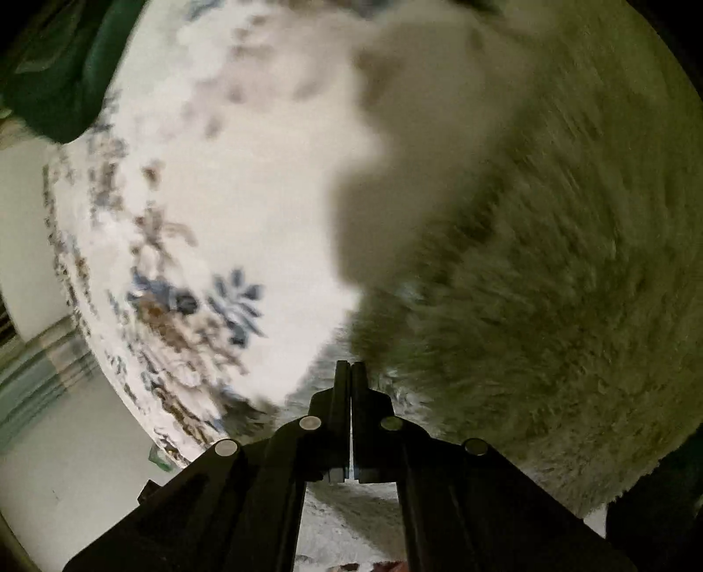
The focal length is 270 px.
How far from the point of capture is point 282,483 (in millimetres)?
50

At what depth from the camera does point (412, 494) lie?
1.88 inches

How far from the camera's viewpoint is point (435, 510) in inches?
1.66

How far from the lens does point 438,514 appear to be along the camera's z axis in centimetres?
4.1

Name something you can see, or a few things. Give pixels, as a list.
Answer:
- floral bedspread (219, 198)

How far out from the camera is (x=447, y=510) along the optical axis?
42 mm

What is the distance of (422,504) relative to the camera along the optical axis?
0.145ft

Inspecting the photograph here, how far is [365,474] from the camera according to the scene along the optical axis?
0.06 m
